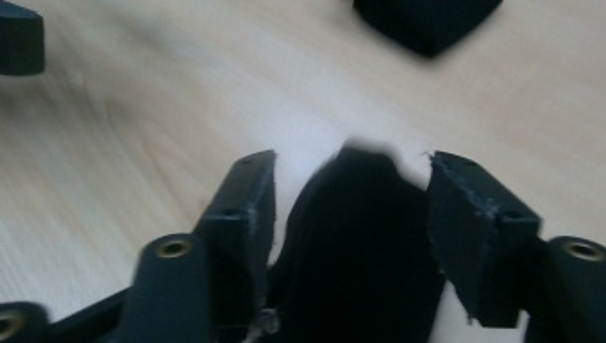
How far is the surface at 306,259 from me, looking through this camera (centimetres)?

Approx. 15.1 centimeters.

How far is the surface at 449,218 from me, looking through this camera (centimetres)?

Approx. 8.8 centimeters.

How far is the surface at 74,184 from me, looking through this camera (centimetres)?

Approx. 19.3 centimeters.

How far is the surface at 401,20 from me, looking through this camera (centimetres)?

Approx. 22.6 centimeters.

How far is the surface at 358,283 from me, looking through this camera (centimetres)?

Approx. 14.4 centimeters.

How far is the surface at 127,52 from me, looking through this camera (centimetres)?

Approx. 24.5 centimeters.

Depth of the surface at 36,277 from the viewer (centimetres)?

Approx. 16.8 centimeters.

